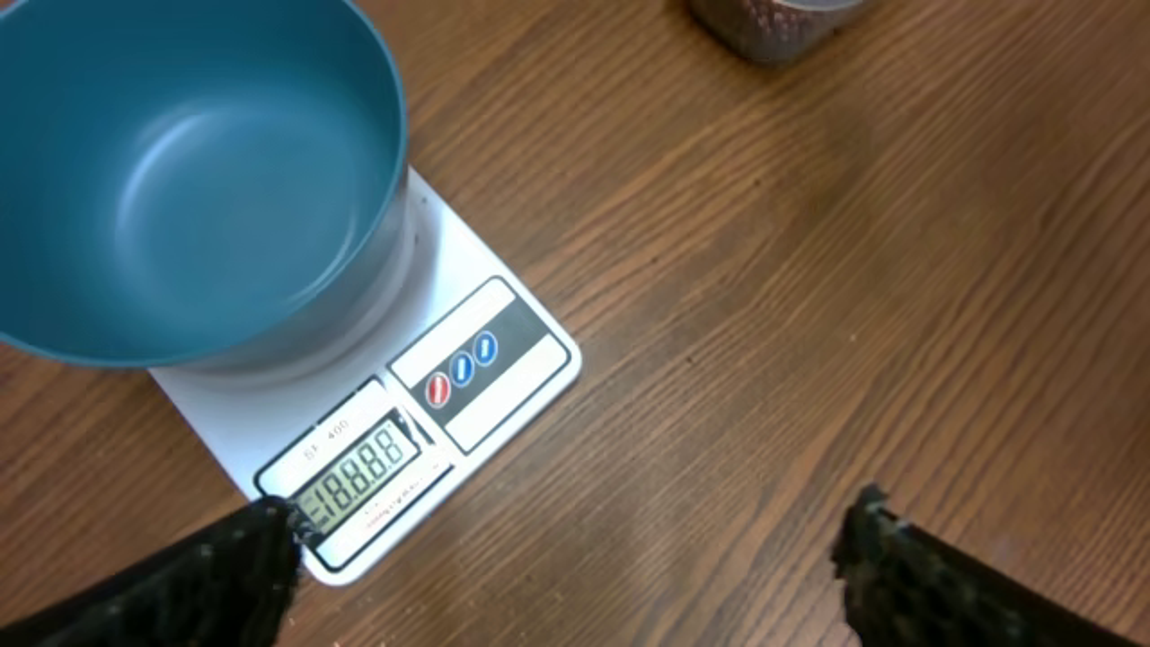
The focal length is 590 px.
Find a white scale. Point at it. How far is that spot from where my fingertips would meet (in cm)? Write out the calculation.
Where the fingertips would meet: at (571, 531), depth ≈ 9.5 cm
White scale: at (353, 430), depth ≈ 25.7 cm
Ahead = object depth - fingertip depth = 25.7 - 9.5 = 16.2 cm
Right of the fingertips ≈ -9.8 cm
Down from the fingertips ≈ 1.3 cm
Distance = √(ahead² + right² + down²) = √(16.2² + (-9.8)² + 1.3²) = 19.0 cm
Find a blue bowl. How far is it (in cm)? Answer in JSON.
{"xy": [205, 117], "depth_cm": 26.8}
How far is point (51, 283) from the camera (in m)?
0.220
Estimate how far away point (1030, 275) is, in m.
0.319
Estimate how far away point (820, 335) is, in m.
0.303
